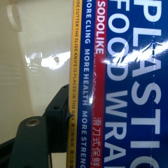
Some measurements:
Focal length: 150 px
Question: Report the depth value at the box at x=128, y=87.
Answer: 2.9 inches

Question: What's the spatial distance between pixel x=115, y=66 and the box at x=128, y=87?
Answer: 0.5 inches

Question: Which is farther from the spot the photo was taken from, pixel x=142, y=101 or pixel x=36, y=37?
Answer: pixel x=36, y=37

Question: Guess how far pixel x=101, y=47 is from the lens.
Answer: 3.0 inches

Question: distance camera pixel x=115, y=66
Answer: 3.0 inches

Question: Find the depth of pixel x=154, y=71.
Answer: 2.9 inches

